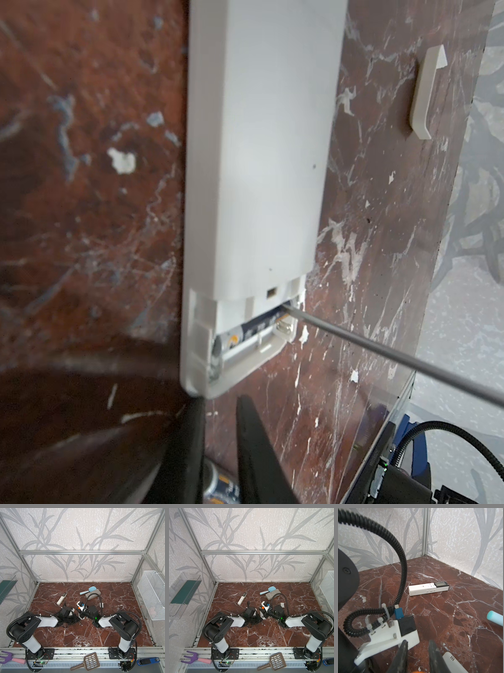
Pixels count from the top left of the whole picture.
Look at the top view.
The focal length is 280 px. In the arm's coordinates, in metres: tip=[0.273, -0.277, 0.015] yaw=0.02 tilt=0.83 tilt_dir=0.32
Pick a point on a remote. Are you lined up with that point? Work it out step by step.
Remote: at (255, 174)
Where the gripper would land if lowered straight down: (201, 402)
Error right in the image ≈ 0.004 m
Error up in the image ≈ 0.072 m
Image right, in the arm's axes = (cos(yaw), sin(yaw)) = (cos(0.02), sin(0.02)) = (1.000, 0.020)
Image up, in the arm's axes = (-sin(yaw), cos(yaw)) = (-0.020, 1.000)
Move = error right × image right + error up × image up = 0.004 × (1.000, 0.020) + 0.072 × (-0.020, 1.000) = (0.003, 0.072) m
New position = tip + move = (0.273, -0.277) + (0.003, 0.072) = (0.276, -0.205) m
Distance to move = √(0.003² + 0.072²) = 0.072 m
Lined up (within 0.02 m)? 0.072 ≥ 0.02, so no
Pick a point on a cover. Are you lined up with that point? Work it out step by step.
Cover: at (427, 94)
Where the gripper would land if lowered straight down: (201, 402)
Error right in the image ≈ 0.214 m
Error up in the image ≈ 0.126 m
Image right, in the arm's axes = (cos(yaw), sin(yaw)) = (cos(0.02), sin(0.02)) = (1.000, 0.020)
Image up, in the arm's axes = (-sin(yaw), cos(yaw)) = (-0.020, 1.000)
Move = error right × image right + error up × image up = 0.214 × (1.000, 0.020) + 0.126 × (-0.020, 1.000) = (0.211, 0.130) m
New position = tip + move = (0.273, -0.277) + (0.211, 0.130) = (0.484, -0.147) m
Distance to move = √(0.211² + 0.130²) = 0.248 m
Lined up (within 0.02 m)? 0.248 ≥ 0.02, so no
